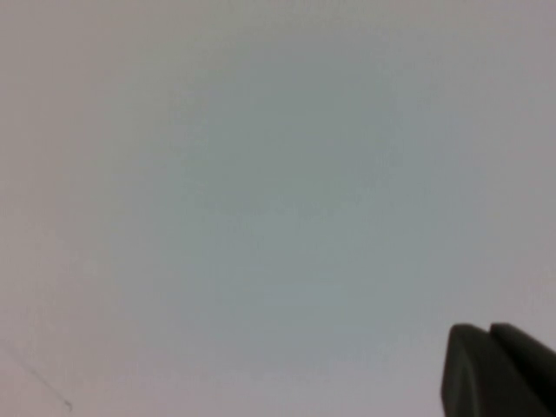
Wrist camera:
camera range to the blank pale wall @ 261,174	53 cm
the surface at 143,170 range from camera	55 cm
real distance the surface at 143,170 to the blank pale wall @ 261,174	13 cm
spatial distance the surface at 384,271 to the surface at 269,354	15 cm
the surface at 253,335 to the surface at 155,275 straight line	12 cm
